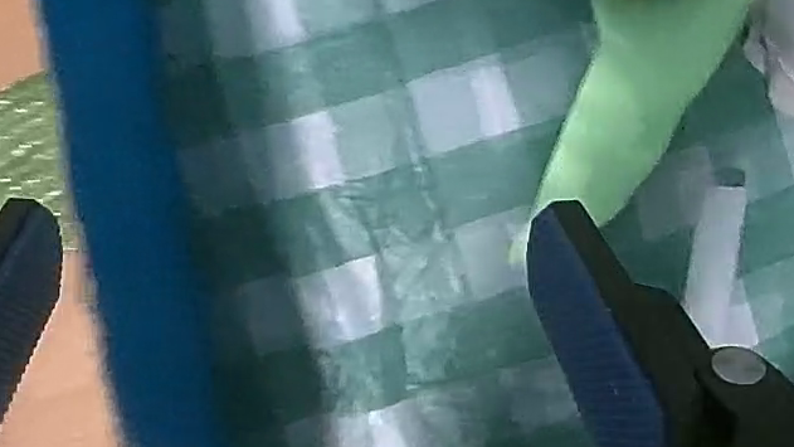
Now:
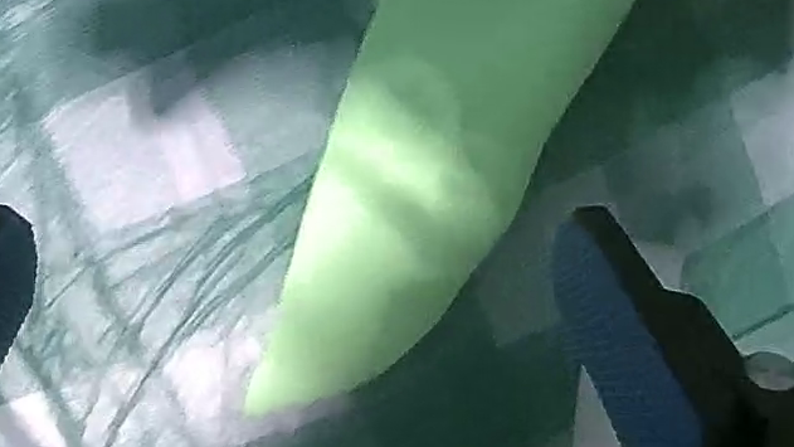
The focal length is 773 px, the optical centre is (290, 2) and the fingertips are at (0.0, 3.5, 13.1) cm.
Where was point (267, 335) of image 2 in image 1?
[520, 223]
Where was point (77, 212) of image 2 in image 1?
[421, 140]
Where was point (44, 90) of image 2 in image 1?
[411, 68]
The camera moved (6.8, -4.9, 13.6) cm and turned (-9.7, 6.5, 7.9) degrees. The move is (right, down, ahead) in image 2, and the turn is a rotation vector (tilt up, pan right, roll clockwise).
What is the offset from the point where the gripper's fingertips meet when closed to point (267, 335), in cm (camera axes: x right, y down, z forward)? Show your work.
Same point in image 1: (520, 223)
Lens distortion: noticeable, but triangulation still works here
Corrected for the turn = (520, 223) rotated by (9.7, -6.5, -7.9) degrees = (440, 57)
Disparity in y = 57 − 335 = -278 px
Pixels from centre = 57 − 2 = 55 px
Depth = (focal length × move down − pixels from centre × move ahead) / disparity = (773 × (-4.9) − 55 × 13.6) / (-278) = (-3787.7 − 748) / (-278) = -4535.7 / (-278) = 16.3 cm
Right of the camera ≈ -0.5 cm
Down from the camera ≈ 7.5 cm
Offset = (right, down, depth) − fingertips = (-0.5, 7.5, 16.3) − (0.0, 3.5, 13.1) = (-0.5, 4.0, 3.2) cm
Would the fingertips close on that exact spot? no
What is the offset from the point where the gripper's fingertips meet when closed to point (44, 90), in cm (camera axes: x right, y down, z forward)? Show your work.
Same point in image 1: (411, 68)
Lens distortion: small
Corrected for the turn = (411, 68) rotated by (9.7, -6.5, -7.9) degrees = (321, -74)
Disparity in x = 321 − 44 = 277 px
Pixels from centre = 321 − 290 = 31 px
Depth = (focal length × move right − pixels from centre × move ahead) / disparity = (773 × 6.8 − 31 × 13.6) / 277 = (5256.4 − 421.6) / 277 = 4834.8 / 277 = 17.5 cm
Right of the camera ≈ -5.8 cm
Down from the camera ≈ 2.0 cm
Offset = (right, down, depth) − fingertips = (-5.8, 2.0, 17.5) − (0.0, 3.5, 13.1) = (-5.8, -1.5, 4.4) cm
Would the fingertips close on that exact spot? no
